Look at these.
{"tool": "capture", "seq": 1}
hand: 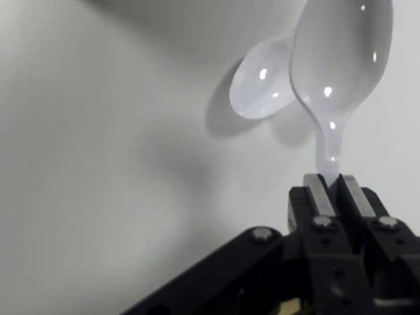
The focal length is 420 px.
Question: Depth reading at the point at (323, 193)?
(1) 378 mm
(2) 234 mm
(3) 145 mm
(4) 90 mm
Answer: 3

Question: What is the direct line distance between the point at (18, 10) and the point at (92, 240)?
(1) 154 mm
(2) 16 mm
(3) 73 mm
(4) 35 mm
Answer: 1

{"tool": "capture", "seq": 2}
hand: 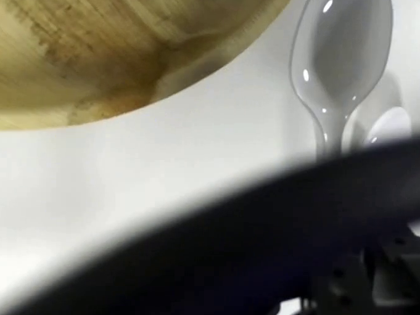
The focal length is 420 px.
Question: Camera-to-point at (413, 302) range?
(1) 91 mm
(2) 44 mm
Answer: 1

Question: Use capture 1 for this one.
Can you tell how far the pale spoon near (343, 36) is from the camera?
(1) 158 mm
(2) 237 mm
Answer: 1

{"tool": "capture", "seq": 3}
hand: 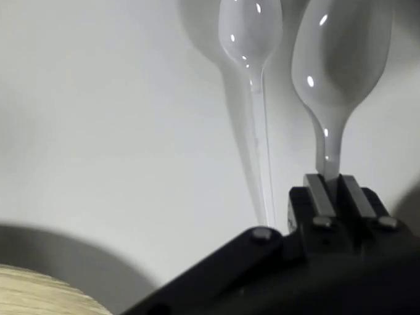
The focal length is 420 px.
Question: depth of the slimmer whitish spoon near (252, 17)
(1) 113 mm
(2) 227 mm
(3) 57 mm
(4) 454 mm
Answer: 2

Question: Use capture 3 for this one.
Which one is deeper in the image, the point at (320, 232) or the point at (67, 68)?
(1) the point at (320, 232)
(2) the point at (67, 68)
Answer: 2

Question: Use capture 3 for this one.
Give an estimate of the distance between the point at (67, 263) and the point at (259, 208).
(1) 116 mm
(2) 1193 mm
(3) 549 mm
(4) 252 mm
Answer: 1

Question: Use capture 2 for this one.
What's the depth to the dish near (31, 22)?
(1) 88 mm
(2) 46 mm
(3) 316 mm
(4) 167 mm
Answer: 4

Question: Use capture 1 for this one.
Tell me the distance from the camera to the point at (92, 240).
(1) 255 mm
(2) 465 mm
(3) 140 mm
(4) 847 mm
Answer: 1

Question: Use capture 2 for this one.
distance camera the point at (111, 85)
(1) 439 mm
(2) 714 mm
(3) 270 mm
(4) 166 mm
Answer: 4

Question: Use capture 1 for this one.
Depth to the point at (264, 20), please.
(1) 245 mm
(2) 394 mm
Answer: 1

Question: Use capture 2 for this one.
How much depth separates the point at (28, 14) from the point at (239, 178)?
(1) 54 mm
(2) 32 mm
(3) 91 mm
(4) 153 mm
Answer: 1

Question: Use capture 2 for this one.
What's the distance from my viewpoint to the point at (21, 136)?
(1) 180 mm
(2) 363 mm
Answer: 1

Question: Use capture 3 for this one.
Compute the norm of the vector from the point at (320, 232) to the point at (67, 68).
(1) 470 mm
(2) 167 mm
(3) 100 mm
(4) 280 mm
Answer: 2

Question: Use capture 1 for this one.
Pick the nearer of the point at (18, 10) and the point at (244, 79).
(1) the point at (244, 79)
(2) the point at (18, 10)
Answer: 1

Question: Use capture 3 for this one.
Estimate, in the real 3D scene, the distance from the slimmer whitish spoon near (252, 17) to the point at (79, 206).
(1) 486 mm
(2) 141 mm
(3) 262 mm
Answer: 2

